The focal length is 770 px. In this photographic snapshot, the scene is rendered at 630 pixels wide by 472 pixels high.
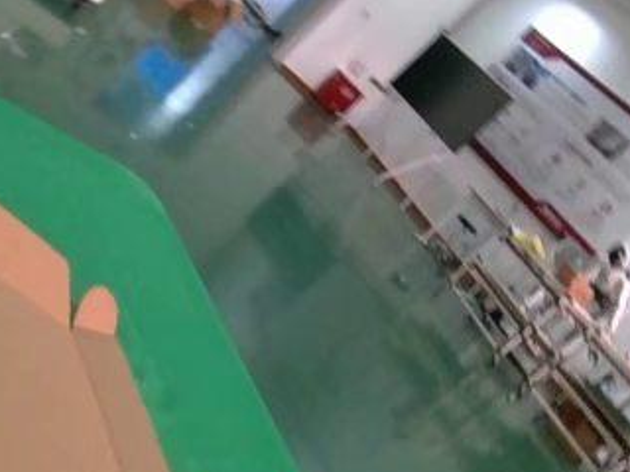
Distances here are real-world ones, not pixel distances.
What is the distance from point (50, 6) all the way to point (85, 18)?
0.27 meters

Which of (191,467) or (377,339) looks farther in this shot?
(377,339)

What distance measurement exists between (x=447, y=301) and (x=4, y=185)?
4.77 metres

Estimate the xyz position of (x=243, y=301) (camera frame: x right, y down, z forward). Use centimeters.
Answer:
(-27.6, 25.5, 295.6)

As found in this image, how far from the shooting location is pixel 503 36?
633.7 cm

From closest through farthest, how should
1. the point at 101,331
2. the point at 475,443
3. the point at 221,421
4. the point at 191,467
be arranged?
the point at 191,467, the point at 101,331, the point at 221,421, the point at 475,443

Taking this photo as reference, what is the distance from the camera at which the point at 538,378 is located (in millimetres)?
4820

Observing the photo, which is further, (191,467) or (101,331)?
(101,331)

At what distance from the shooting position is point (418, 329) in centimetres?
427.5

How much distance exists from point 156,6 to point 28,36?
227.1 centimetres

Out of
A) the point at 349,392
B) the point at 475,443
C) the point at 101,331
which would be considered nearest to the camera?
the point at 101,331

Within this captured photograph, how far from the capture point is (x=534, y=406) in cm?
477.3

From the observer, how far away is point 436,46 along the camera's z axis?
650.1 centimetres

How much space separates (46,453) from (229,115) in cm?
456.2

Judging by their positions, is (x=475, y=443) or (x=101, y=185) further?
(x=475, y=443)

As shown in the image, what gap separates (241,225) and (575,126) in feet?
10.25

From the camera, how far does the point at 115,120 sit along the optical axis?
351.0cm

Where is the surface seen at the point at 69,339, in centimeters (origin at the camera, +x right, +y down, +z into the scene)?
(-18.5, 7.8, 57.6)

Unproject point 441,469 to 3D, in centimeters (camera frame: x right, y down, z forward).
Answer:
(51.0, 93.9, 305.5)

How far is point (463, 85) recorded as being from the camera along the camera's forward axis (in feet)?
20.20

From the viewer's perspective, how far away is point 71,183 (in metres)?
0.78

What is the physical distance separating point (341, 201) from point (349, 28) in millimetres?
1989

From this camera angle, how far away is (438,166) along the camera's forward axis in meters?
6.06
